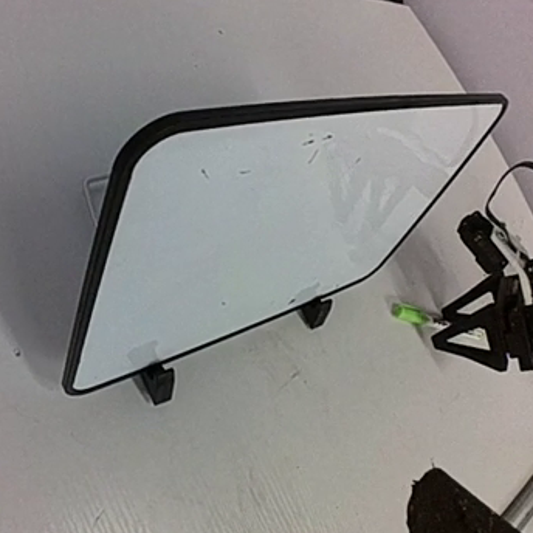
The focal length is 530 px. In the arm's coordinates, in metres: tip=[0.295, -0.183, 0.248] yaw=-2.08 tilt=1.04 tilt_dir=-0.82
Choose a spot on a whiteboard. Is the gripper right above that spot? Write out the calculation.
Whiteboard: at (244, 213)
Going straight down, the gripper lands at: (22, 496)
Gap right in the picture ~ 0.059 m
Gap up in the picture ~ 0.124 m
Picture right, in the arm's axes = (cos(yaw), sin(yaw)) = (cos(-2.08), sin(-2.08)) = (-0.487, -0.873)
Picture up, in the arm's axes = (-sin(yaw), cos(yaw)) = (0.873, -0.487)
Move = gap right * picture right + gap up * picture up = 0.059 * (-0.487, -0.873) + 0.124 * (0.873, -0.487) = (0.080, -0.112) m
Goal = tip + move = (0.295, -0.183) + (0.080, -0.112) = (0.375, -0.295) m
Length of the move = sqrt(0.080**2 + (-0.112)**2) = 0.138 m
Lined up (within 0.02 m)? 0.138 >= 0.02, so no
